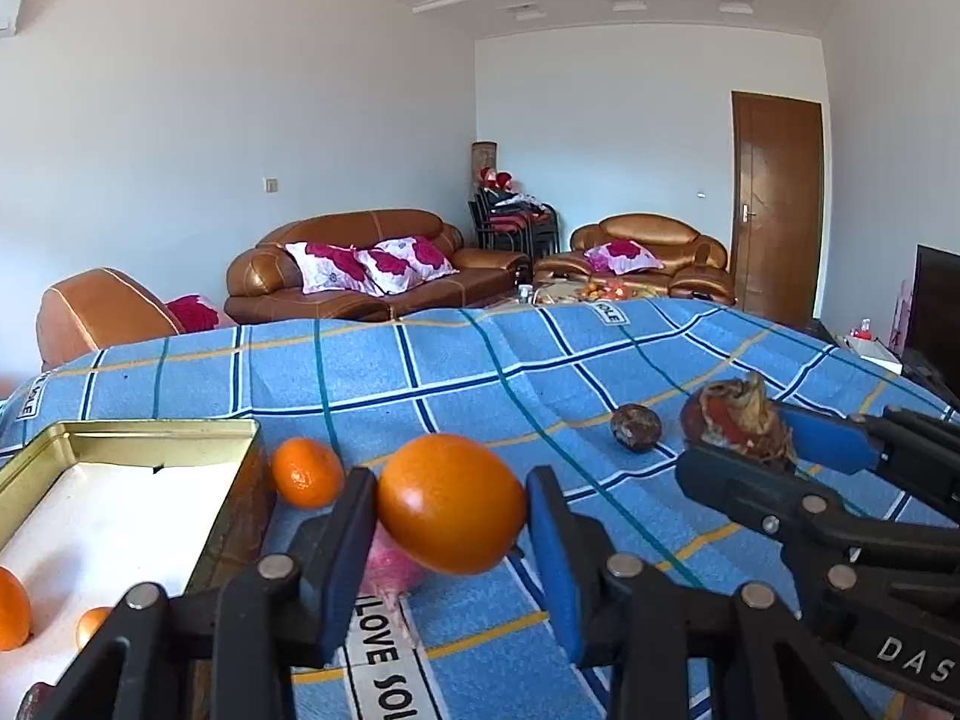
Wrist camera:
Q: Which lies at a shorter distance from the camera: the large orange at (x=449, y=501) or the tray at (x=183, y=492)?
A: The large orange.
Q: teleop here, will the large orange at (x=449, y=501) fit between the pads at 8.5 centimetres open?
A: Yes.
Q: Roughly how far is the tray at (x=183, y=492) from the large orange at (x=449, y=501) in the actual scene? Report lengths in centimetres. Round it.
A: 24 centimetres.
